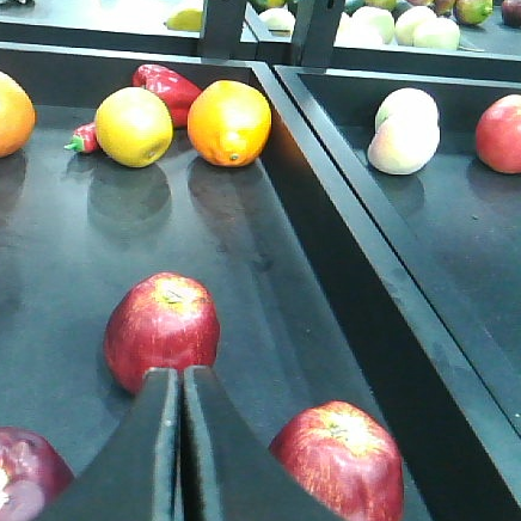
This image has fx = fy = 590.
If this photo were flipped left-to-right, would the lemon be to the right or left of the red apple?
right
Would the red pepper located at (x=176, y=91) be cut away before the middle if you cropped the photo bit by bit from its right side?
no
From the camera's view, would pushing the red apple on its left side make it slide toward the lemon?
no
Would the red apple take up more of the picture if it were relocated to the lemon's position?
no
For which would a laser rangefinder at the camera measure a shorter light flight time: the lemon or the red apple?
the red apple
